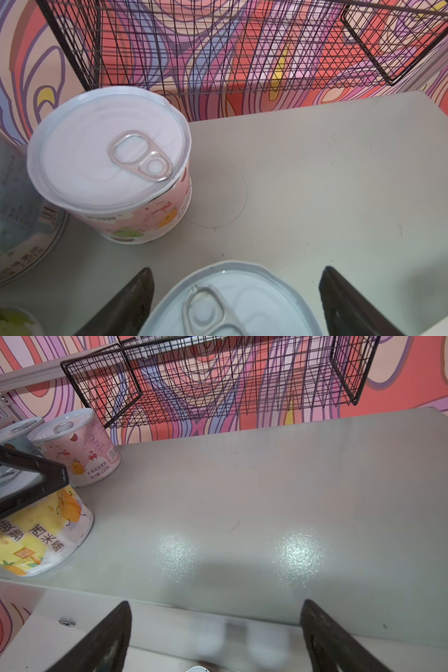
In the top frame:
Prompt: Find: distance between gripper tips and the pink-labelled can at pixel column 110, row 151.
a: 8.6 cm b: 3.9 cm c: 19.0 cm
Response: a

